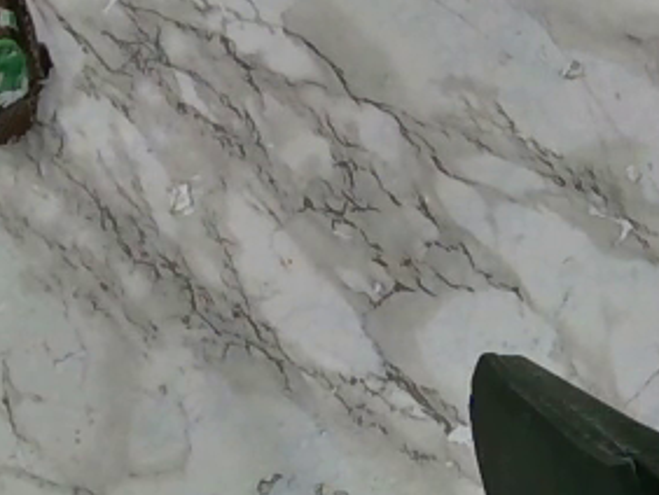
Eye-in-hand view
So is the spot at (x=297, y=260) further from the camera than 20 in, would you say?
no
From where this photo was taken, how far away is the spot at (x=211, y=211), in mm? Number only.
311
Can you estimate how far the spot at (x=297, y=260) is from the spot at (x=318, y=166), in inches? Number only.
1.3
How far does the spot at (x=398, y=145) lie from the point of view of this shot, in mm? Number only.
322
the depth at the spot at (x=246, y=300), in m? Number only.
0.307
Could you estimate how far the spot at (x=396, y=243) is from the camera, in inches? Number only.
12.4
